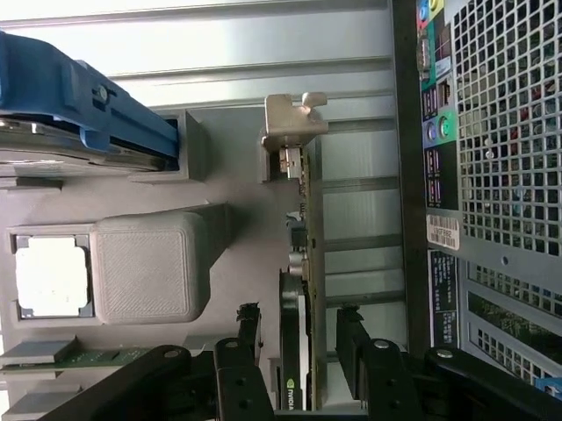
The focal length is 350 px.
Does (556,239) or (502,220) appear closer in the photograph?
(556,239)

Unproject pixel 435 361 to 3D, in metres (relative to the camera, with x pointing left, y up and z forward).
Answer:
(-0.043, -0.041, 0.095)

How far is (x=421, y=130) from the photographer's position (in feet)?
0.698

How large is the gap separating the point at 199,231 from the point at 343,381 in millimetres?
200

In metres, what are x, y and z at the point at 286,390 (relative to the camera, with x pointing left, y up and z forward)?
(-0.003, -0.082, 0.161)

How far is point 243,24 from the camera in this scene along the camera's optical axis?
22.4 centimetres

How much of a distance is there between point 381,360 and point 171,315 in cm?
5.8

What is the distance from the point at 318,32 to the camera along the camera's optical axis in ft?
0.738

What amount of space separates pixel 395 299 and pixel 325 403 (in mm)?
90

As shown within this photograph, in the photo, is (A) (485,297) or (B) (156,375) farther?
(A) (485,297)

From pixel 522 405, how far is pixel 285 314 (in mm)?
97

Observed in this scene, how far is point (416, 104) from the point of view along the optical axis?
0.212m

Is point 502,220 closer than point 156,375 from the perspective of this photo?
No

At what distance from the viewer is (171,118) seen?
184mm

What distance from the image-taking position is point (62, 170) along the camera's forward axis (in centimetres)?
16.7

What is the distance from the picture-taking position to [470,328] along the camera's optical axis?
21.3 cm

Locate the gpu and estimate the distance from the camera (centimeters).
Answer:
[300,262], 16.2 centimeters

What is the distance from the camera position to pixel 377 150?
23.2 centimetres
